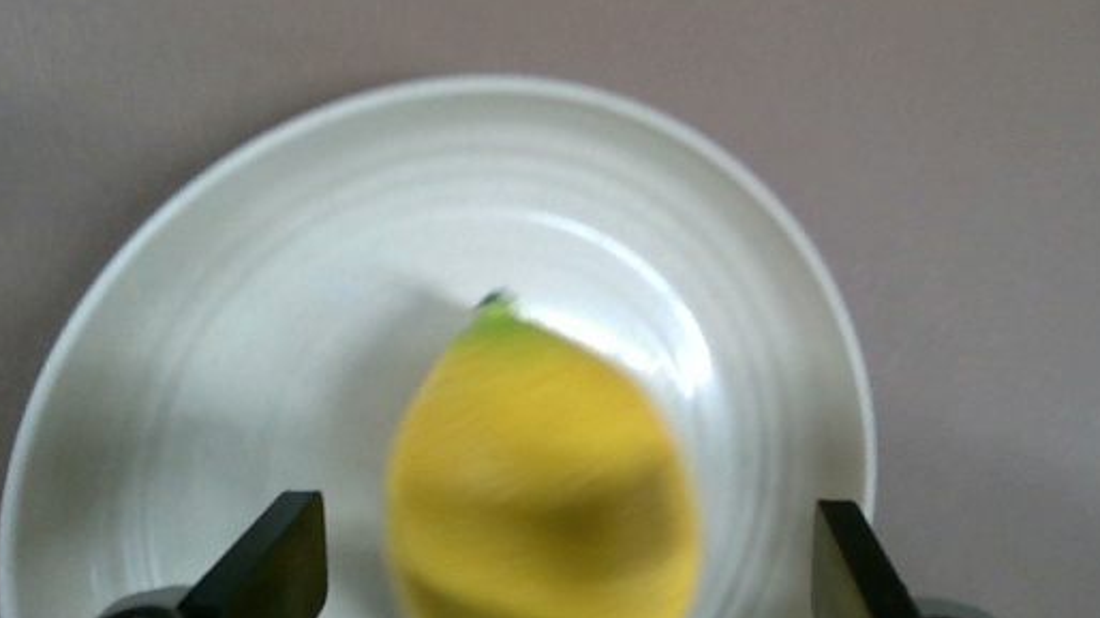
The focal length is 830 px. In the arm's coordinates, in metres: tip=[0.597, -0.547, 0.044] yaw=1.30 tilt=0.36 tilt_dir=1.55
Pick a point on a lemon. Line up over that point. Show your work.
Lemon: at (546, 524)
Spot straight below the gripper: (554, 517)
Gap right in the image: about -0.002 m
Gap up in the image: about -0.001 m
Image right, in the arm's axes = (cos(yaw), sin(yaw)) = (cos(1.30), sin(1.30)) = (0.267, 0.964)
Image up, in the arm's axes = (-sin(yaw), cos(yaw)) = (-0.964, 0.267)
Move = gap right * image right + gap up * image up = -0.002 * (0.267, 0.964) + (-0.001) * (-0.964, 0.267) = (0.000, -0.002) m
Target = tip + move = (0.597, -0.547) + (0.000, -0.002) = (0.597, -0.549) m
Distance to move = sqrt(0.000^2 + (-0.002)^2) = 0.002 m
Lined up before moving (within 0.02 m)? 0.002 < 0.02, so yes
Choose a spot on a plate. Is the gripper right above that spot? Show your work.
Plate: at (212, 323)
Spot straight below the gripper: (554, 517)
Gap right in the image: about -0.069 m
Gap up in the image: about 0.041 m
Image right, in the arm's axes = (cos(yaw), sin(yaw)) = (cos(1.30), sin(1.30)) = (0.267, 0.964)
Image up, in the arm's axes = (-sin(yaw), cos(yaw)) = (-0.964, 0.267)
Move = gap right * image right + gap up * image up = -0.069 * (0.267, 0.964) + 0.041 * (-0.964, 0.267) = (-0.058, -0.056) m
Target = tip + move = (0.597, -0.547) + (-0.058, -0.056) = (0.539, -0.603) m
Distance to move = sqrt((-0.058)^2 + (-0.056)^2) = 0.081 m
Lined up (within 0.02 m)? 0.081 >= 0.02, so no
